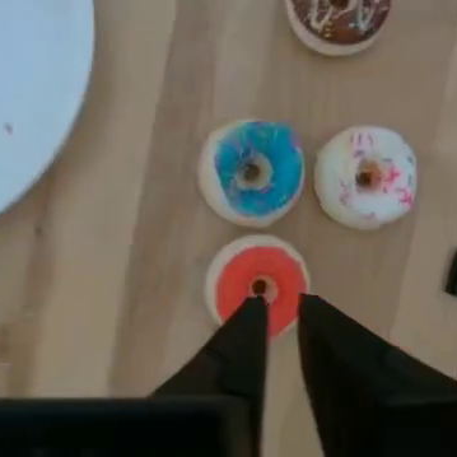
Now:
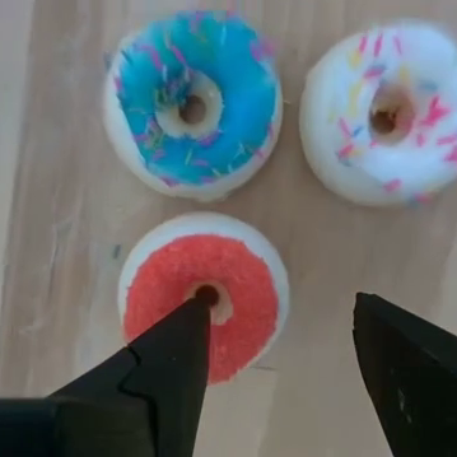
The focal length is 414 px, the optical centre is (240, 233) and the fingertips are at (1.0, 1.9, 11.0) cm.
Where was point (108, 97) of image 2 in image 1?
[207, 166]
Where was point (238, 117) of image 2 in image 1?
[282, 177]
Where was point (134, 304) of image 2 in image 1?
[219, 291]
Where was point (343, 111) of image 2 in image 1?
[340, 174]
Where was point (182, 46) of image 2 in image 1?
[251, 138]
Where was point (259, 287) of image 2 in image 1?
[293, 278]
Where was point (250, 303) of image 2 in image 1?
[288, 288]
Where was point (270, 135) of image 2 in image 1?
[299, 188]
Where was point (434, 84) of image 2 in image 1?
[391, 159]
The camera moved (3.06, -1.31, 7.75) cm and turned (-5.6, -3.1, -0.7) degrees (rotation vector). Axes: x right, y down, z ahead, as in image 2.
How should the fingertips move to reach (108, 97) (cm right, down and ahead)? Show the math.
In image 1: (207, 166)
Lens distortion: small
Corrected for the turn = (207, 166) rotated by (5.6, 3.1, 0.7) degrees = (230, 124)
Parallax in x = 230 - 108 = 122 px
Pixels from centre = 230 - 240 = -10 px
Depth = (focal length * move right - pixels from centre * move ahead) / parallax = (414 * 3.06 - (-10) * 7.75) / 122 = (1266.84 - (-77.5)) / 122 = 1344.34 / 122 = 11.0 cm
Right of the camera = (x - centre x) * depth / focal length = (108 - 240) * 11.0 / 414 = -3.5 cm
Down from the camera = (y - centre y) * depth / focal length = (97 - 233) * 11.0 / 414 = -3.6 cm
Offset = (right, down, depth) - fingertips = (-3.5, -3.6, 11.0) - (1.0, 1.9, 11.0) = (-4.5, -5.5, 0.0) cm
Is that point where the fingertips would close? no
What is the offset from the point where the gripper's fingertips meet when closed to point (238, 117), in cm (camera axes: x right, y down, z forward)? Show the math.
In image 1: (282, 177)
Lens distortion: small
Corrected for the turn = (282, 177) rotated by (5.6, 3.1, 0.7) degrees = (307, 135)
Parallax in x = 307 - 238 = 69 px
Pixels from centre = 307 - 240 = 67 px
Depth = (focal length * move right - pixels from centre * move ahead) / parallax = (414 * 3.06 - 67 * 7.75) / 69 = (1266.84 - 519.25) / 69 = 747.59 / 69 = 10.8 cm
Right of the camera = (x - centre x) * depth / focal length = (238 - 240) * 10.8 / 414 = -0.1 cm
Down from the camera = (y - centre y) * depth / focal length = (117 - 233) * 10.8 / 414 = -3.0 cm
Offset = (right, down, depth) - fingertips = (-0.1, -3.0, 10.8) - (1.0, 1.9, 11.0) = (-1.1, -4.9, -0.2) cm
Is that point where the fingertips would close? no
